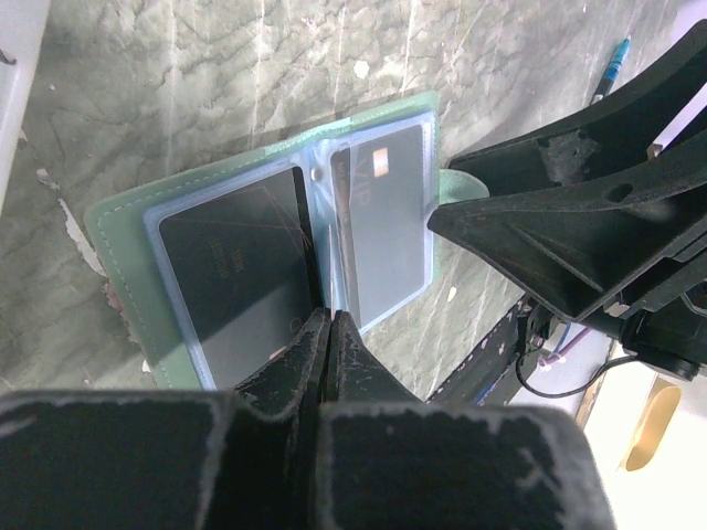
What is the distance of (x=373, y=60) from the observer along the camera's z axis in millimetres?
173

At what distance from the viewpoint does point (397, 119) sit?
0.181m

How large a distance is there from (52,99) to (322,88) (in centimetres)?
8.7

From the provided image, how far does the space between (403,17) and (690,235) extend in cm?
13.6

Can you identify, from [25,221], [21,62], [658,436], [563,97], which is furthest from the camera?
[658,436]

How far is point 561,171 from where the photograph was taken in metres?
0.209

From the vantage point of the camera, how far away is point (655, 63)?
18.0 centimetres

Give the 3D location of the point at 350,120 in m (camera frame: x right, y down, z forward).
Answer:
(-0.001, -0.057, 0.169)

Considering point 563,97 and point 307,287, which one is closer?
point 307,287

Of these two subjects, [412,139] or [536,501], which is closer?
[536,501]

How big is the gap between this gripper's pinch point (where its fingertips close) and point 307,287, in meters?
0.032

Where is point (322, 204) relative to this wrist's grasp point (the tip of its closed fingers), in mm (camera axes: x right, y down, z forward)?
(-13, -43, 16)

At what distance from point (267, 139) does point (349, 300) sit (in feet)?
0.256

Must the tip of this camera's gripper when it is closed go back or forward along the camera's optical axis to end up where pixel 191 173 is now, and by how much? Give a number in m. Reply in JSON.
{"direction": "back", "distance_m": 0.019}

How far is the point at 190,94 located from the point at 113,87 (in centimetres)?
2.1

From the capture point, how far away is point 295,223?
158 mm

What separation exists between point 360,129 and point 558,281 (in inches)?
4.40

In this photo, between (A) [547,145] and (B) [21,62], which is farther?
(A) [547,145]

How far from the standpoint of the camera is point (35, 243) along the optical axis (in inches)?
4.37

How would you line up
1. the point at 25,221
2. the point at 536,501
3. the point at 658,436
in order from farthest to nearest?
the point at 658,436, the point at 25,221, the point at 536,501

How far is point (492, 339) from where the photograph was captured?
1.170 feet

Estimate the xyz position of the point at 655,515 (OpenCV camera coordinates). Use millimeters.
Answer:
(629, 512, 888)

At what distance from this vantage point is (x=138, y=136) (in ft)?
0.396

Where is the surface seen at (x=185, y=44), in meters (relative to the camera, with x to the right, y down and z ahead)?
(-0.048, -0.064, 0.122)

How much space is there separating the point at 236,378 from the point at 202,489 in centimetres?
13.7

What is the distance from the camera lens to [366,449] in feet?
0.103

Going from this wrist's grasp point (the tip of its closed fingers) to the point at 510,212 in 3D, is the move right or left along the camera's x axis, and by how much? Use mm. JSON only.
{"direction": "right", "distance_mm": 66}
